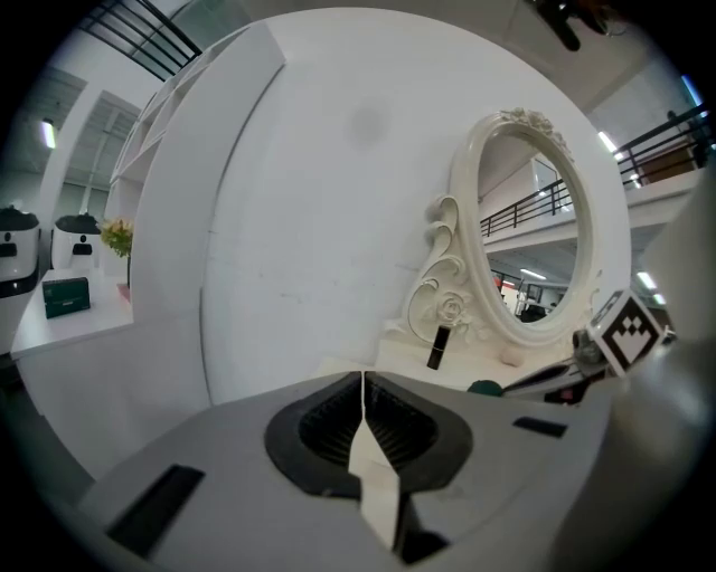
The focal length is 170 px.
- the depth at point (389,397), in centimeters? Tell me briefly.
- The camera is separated from point (389,397) by 7.6 cm.
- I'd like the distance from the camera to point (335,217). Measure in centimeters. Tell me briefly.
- Looking through the camera, point (335,217) is about 39.7 cm away.
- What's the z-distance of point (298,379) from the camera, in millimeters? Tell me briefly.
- The depth of point (298,379) is 427 mm.
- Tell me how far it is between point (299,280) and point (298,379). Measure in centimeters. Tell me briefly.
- distance from point (299,280) to point (298,379) is roughly 28.0 cm
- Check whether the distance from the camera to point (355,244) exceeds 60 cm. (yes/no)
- No
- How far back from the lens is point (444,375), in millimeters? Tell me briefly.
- The camera is separated from point (444,375) by 234 mm.
